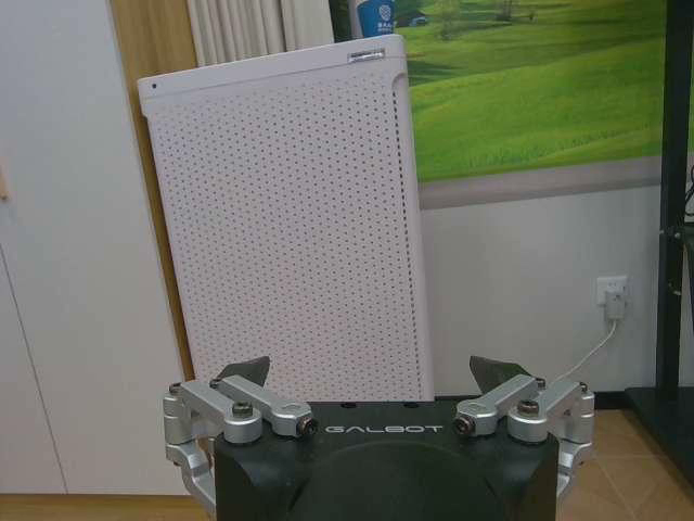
Distance, pixel (406, 312) to pixel (82, 360) (millimeters)? 783
Distance, pixel (503, 261) to pixel (504, 59) (millimeters)? 577
Distance, pixel (240, 290) to pixel (616, 353) (millimeters)? 1148
Please tell me whether pixel (616, 353) or pixel (82, 360) is farther from the camera. pixel (616, 353)
Please tell me the depth of pixel (504, 59) as seen from the camera. [millimeters] 1190
camera to pixel (503, 261) distance pls
[millimeters] 1309
